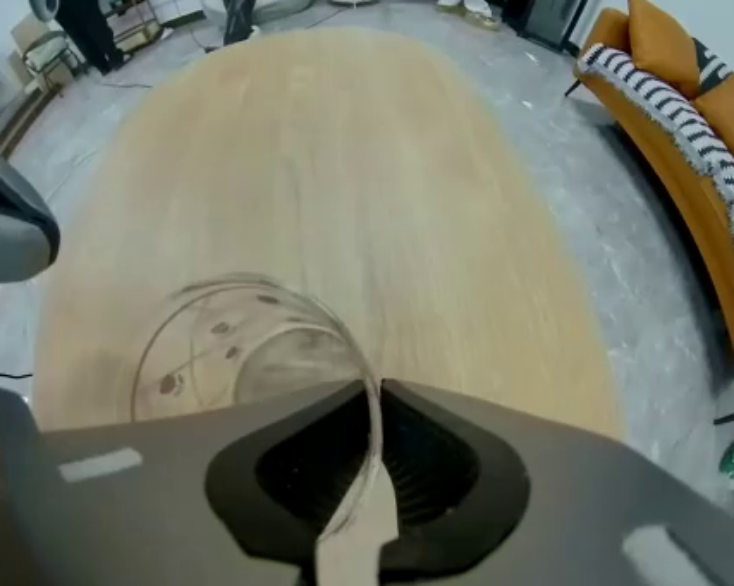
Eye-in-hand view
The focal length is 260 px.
Tell me how far into the scene the spot at [157, 160] sits, measured from the camera. Give it in centimeters. Answer: approx. 21.0 centimetres
Tell me how far into the scene the spot at [275, 323] sits, measured from the camera. Give it in centimeters. Answer: approx. 15.1 centimetres
Tell me how far into the scene the spot at [159, 274] sits, measured from the camera. Give it in centimeters. Answer: approx. 17.2 centimetres
Tell me how far into the scene the spot at [282, 62] sits, measured from the camera. Give it in centimeters. Answer: approx. 25.8 centimetres
Tell me how far into the scene the spot at [226, 153] sits, measured from the camera. Give it in centimeters. Answer: approx. 20.7 centimetres
Tell me how far into the scene the spot at [372, 256] sits, measured from the camera. Give it in centimeters. Answer: approx. 17.2 centimetres
In three-dimensional space, how far apart are the spot at [275, 323] and the spot at [226, 153]? Give it in centimeters. Answer: approx. 17.6 centimetres
Report the depth value at the spot at [483, 289]. Give it in centimeters. Answer: approx. 16.4 centimetres
